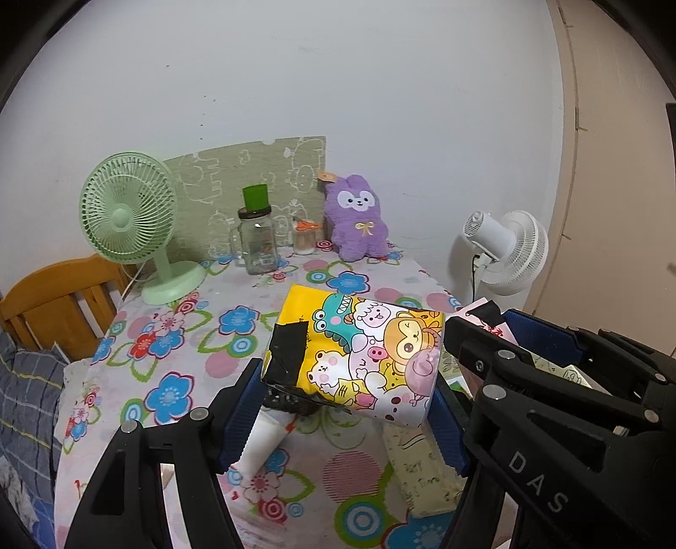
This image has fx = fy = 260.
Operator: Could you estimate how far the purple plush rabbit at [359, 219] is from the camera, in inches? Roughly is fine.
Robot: 22 inches
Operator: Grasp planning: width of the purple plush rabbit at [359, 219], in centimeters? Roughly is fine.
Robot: 12 centimeters
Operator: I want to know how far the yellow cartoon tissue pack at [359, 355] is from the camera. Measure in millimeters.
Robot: 101 millimeters
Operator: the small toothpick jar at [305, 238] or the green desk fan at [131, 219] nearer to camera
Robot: the green desk fan
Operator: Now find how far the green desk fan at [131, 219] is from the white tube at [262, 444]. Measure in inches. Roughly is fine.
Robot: 16 inches
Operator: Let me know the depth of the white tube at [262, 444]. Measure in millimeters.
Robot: 222 millimeters
